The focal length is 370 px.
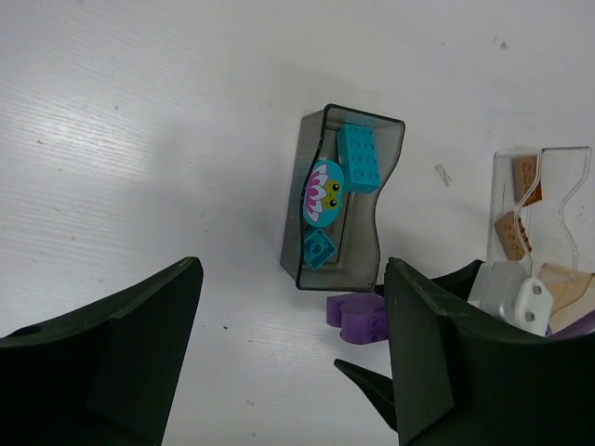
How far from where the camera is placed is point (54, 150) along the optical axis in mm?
292

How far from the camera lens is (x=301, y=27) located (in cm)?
34.3

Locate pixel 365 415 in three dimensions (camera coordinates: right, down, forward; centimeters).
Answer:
(8.5, 23.6, 45.2)

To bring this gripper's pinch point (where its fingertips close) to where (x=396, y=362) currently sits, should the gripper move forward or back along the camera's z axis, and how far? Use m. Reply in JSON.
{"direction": "back", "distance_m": 0.026}

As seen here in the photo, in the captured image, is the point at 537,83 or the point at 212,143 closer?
the point at 212,143

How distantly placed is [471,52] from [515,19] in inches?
2.92

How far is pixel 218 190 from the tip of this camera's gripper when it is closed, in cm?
21.1

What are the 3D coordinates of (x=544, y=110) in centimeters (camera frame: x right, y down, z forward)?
(31.7, -15.0, 46.4)

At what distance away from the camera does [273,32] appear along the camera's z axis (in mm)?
335

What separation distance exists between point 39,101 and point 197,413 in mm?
322

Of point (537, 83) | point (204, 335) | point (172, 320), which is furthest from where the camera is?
point (537, 83)

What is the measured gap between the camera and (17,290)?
30.1 cm

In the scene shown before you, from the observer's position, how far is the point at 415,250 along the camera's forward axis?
433 mm

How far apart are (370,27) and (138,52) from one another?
22.3 centimetres

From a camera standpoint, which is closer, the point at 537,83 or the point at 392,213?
the point at 392,213

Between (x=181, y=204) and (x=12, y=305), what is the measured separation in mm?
161

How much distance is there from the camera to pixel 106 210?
0.313 meters

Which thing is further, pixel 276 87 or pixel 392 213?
pixel 392 213

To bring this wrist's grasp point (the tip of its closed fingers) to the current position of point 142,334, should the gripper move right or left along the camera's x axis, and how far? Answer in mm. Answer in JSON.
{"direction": "left", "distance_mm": 33}

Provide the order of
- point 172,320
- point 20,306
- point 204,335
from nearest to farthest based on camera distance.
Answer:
1. point 172,320
2. point 20,306
3. point 204,335

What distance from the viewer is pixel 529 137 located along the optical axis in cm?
46.4

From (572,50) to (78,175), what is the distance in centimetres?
58.6

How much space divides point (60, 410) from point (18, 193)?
0.296 m

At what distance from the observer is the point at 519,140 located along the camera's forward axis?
459 millimetres

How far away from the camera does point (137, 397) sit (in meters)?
0.090

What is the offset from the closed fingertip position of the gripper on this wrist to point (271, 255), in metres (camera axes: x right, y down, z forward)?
(-0.021, 0.012, 0.223)

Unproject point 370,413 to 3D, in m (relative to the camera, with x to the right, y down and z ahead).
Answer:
(0.091, 0.233, 0.454)
